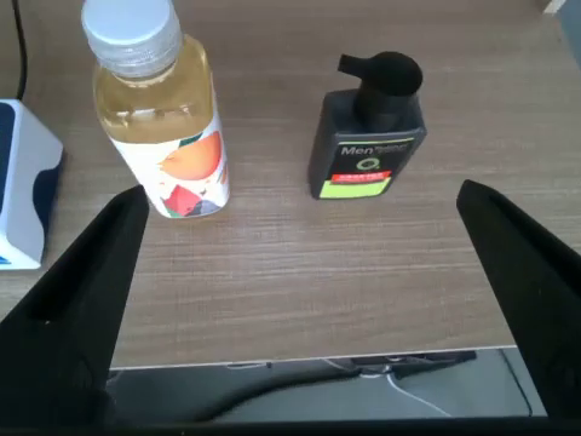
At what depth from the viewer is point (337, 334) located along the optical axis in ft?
0.99

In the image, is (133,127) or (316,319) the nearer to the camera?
(133,127)

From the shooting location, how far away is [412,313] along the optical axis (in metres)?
0.31

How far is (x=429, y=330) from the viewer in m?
0.31

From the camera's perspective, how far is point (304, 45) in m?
0.40

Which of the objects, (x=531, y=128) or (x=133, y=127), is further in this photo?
(x=531, y=128)

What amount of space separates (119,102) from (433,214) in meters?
0.27

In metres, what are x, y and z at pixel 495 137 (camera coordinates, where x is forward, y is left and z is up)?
(0.383, -0.196, 0.077)

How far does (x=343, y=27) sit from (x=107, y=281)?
1.338 ft

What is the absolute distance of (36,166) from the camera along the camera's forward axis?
0.28m

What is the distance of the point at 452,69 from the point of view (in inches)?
16.11

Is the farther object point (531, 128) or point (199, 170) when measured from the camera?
point (531, 128)

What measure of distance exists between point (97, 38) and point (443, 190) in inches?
11.78

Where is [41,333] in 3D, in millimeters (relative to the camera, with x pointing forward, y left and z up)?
(68, 46, -21)

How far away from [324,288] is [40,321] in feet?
0.84

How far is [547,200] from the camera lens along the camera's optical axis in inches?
14.19

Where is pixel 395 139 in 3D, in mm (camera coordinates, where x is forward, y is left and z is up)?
(252, -66, 50)

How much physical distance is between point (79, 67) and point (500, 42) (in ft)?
1.45

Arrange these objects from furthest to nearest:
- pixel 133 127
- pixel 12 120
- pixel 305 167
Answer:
pixel 305 167 → pixel 12 120 → pixel 133 127

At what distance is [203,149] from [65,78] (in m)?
0.24

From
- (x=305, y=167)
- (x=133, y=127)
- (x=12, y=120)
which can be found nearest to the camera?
(x=133, y=127)

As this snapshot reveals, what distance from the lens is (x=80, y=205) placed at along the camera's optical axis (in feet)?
1.04

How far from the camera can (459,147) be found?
37.5 cm
